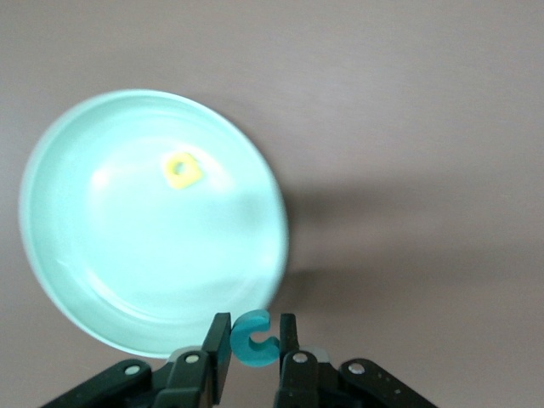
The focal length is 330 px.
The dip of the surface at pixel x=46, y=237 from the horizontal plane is 31°.
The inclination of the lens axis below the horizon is 78°.
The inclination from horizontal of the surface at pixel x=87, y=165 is 18°.
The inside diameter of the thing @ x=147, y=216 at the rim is 7 inches.
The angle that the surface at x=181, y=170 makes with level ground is 3°.
